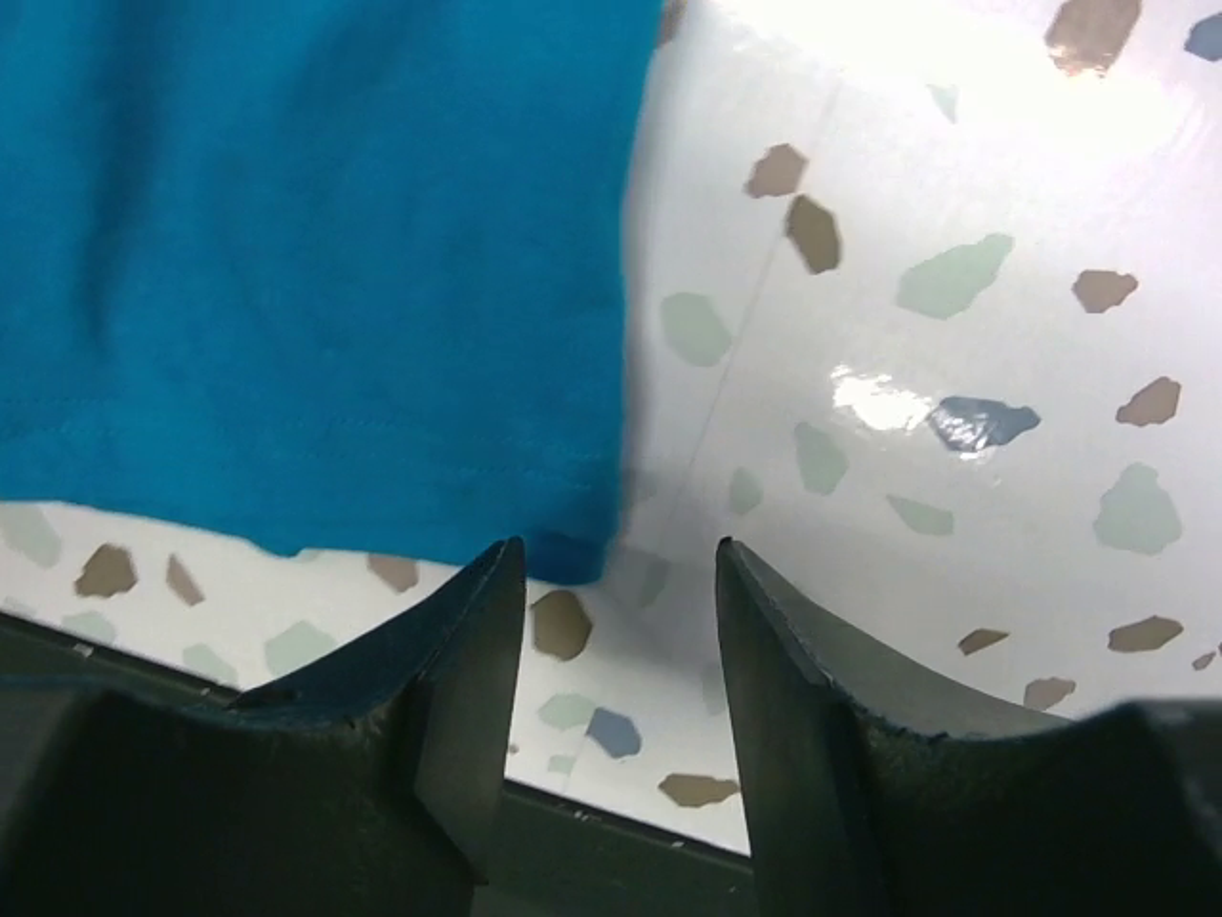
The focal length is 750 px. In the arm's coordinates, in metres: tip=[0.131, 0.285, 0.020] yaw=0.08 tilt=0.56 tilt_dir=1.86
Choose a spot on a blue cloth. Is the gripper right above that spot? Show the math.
Blue cloth: pixel (312, 287)
Spot straight below the gripper: (626, 539)
Gap right in the image ≈ -0.059 m
Gap up in the image ≈ 0.052 m
Image right, in the arm's axes = (cos(yaw), sin(yaw)) = (cos(0.08), sin(0.08)) = (0.997, 0.080)
Image up, in the arm's axes = (-sin(yaw), cos(yaw)) = (-0.080, 0.997)
Move = gap right · image right + gap up · image up = -0.059 · (0.997, 0.080) + 0.052 · (-0.080, 0.997) = (-0.063, 0.047) m
Goal = tip + move = (0.131, 0.285) + (-0.063, 0.047) = (0.068, 0.332) m
Distance to move = √((-0.063)² + 0.047²) = 0.079 m
Lined up (within 0.02 m)? 0.079 ≥ 0.02, so no
